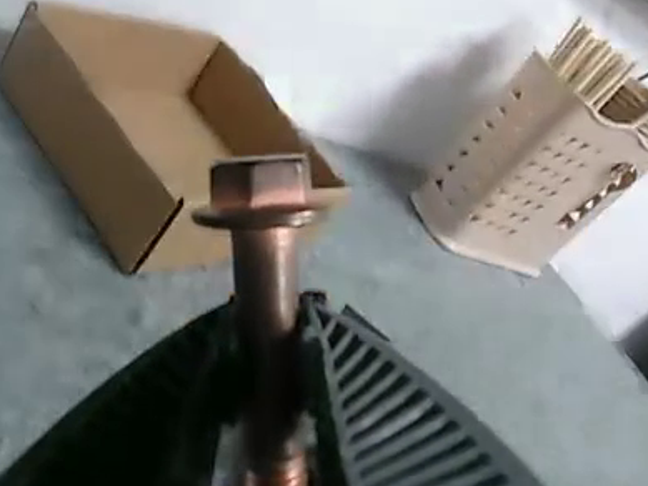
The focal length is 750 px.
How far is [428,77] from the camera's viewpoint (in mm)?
635

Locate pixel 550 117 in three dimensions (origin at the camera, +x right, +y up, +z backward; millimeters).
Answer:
(163, 91, -545)

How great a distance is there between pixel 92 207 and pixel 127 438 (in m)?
0.292

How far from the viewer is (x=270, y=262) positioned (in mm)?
110

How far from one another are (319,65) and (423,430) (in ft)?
1.671

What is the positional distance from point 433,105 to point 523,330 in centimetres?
20.9

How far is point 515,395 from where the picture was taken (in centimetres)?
52.0

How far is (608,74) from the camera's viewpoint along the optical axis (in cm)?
57.8

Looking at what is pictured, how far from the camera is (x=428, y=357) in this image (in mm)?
487

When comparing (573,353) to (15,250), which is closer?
(15,250)

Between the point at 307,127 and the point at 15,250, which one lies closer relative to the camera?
the point at 15,250

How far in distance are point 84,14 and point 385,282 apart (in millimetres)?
261

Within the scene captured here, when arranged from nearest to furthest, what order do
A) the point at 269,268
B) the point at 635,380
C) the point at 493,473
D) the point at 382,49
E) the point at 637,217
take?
the point at 493,473 → the point at 269,268 → the point at 382,49 → the point at 635,380 → the point at 637,217

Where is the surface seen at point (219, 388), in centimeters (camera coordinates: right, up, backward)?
(-1.6, -2.1, -11.2)

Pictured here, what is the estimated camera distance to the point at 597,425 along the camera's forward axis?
560 millimetres

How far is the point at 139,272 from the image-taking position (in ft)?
1.195

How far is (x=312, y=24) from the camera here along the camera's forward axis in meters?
0.547

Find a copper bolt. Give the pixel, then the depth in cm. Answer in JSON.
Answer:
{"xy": [262, 227], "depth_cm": 10.7}
